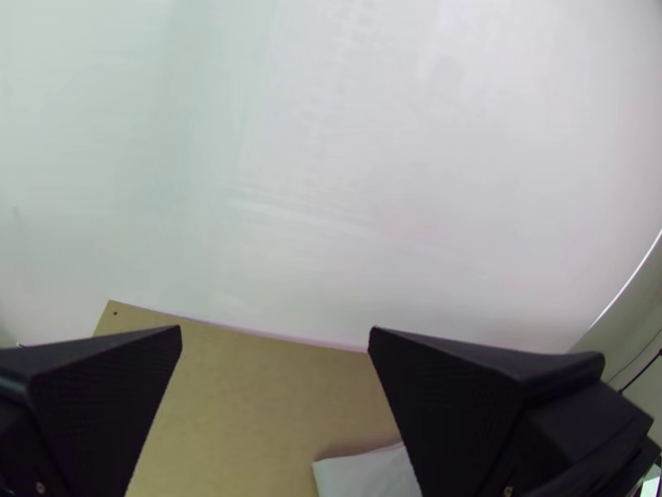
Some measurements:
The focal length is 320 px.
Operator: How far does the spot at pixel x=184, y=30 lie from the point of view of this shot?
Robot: 26.3 centimeters
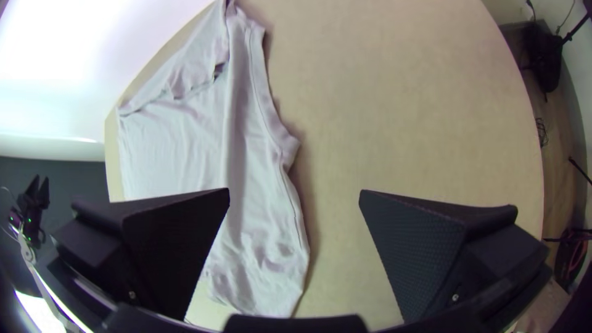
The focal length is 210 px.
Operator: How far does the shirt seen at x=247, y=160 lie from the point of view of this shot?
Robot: 28.9 centimeters
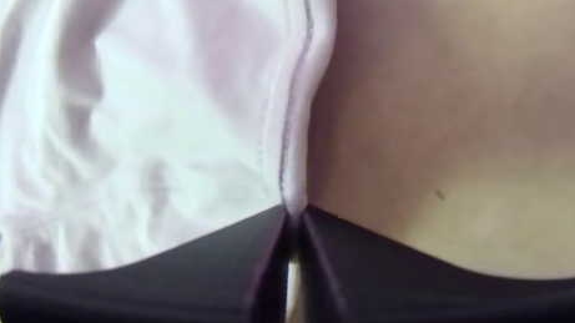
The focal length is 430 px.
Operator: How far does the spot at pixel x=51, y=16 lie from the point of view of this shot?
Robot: 17.2 centimeters
